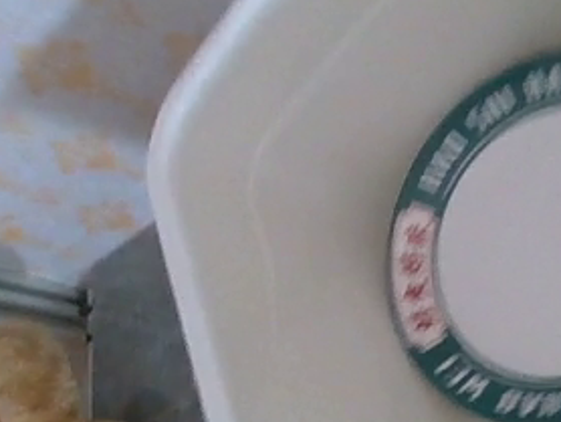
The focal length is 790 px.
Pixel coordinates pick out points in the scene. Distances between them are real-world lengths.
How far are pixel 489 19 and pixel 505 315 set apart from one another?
145 millimetres

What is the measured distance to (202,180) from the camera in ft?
1.230

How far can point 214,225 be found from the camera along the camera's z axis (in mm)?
361

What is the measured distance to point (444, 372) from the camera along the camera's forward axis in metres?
0.376

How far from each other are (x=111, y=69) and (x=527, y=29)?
0.932ft

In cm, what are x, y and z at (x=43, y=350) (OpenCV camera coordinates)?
(-17.2, 10.3, 60.4)

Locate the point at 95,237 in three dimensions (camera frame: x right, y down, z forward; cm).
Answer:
(-16.2, 2.5, 73.6)

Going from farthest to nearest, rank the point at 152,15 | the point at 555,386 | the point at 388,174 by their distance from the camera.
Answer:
the point at 152,15, the point at 388,174, the point at 555,386

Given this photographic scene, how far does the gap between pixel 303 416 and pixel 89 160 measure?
1.248 ft

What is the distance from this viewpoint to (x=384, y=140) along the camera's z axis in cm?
41.8

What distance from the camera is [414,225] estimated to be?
42.1 centimetres

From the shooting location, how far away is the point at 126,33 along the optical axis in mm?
521

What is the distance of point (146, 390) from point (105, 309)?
111mm

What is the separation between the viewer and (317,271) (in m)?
0.389

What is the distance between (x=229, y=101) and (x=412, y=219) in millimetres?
118

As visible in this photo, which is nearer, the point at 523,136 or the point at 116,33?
the point at 523,136

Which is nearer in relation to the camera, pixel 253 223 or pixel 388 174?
pixel 253 223

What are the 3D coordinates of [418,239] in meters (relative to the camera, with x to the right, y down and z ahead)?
(0.074, 0.015, 0.418)

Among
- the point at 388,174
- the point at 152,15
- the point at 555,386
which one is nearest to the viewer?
the point at 555,386

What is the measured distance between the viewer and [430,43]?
1.262 ft

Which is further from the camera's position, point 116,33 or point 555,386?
point 116,33

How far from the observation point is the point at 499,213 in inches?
15.61

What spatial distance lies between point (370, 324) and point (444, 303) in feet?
0.141
